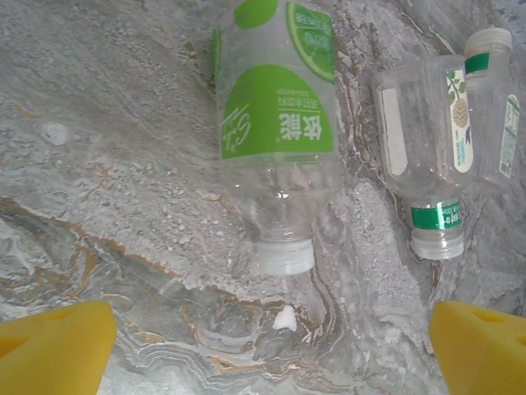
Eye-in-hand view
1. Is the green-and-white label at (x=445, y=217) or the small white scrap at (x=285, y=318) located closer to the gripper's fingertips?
The small white scrap
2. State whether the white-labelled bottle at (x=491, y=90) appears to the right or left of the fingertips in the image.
Right
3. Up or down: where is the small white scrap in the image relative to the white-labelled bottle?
Down
